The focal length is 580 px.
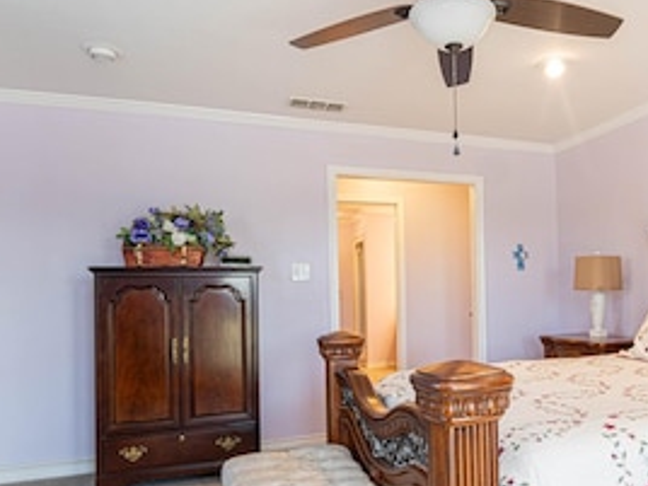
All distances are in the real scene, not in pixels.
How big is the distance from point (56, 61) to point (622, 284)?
377 centimetres

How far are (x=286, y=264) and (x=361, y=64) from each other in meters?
1.66

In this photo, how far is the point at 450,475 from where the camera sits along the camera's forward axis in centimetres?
131

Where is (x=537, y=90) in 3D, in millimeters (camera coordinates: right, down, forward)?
(1425, -988, 3625)

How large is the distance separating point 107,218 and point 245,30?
1.81 meters

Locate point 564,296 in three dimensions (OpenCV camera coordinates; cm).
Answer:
(215, 48, 476)

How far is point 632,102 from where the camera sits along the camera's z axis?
3.71 m

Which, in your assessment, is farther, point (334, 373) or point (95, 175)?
point (95, 175)

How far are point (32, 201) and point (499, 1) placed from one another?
132 inches

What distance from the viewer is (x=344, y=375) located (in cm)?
251

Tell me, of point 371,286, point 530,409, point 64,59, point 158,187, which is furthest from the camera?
point 371,286

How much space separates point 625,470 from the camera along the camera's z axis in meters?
1.38

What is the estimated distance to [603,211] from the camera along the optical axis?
4191 mm

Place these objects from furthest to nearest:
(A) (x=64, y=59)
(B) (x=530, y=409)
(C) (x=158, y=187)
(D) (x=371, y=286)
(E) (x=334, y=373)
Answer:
(D) (x=371, y=286) > (C) (x=158, y=187) > (A) (x=64, y=59) > (E) (x=334, y=373) > (B) (x=530, y=409)

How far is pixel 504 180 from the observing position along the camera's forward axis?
15.8ft

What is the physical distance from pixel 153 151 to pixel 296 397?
1.97 m

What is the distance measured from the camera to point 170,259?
392cm

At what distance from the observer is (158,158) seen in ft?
14.3

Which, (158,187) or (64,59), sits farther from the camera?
(158,187)

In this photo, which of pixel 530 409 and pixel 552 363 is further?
pixel 552 363

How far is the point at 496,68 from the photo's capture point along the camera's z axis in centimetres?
332

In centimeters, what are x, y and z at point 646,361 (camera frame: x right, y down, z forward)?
(170, 63, 272)

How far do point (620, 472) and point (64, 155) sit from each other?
3926 millimetres
